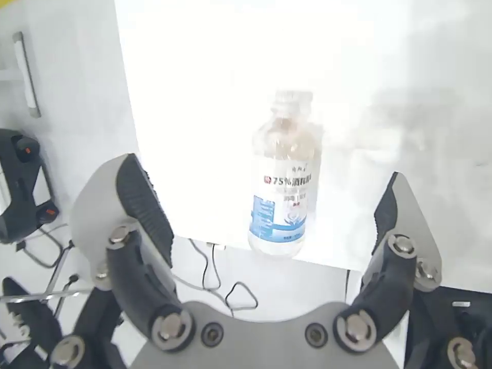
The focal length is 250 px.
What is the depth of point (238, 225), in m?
0.34
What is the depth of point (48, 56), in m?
1.23
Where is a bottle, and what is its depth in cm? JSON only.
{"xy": [283, 146], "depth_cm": 23.4}
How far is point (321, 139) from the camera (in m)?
0.27
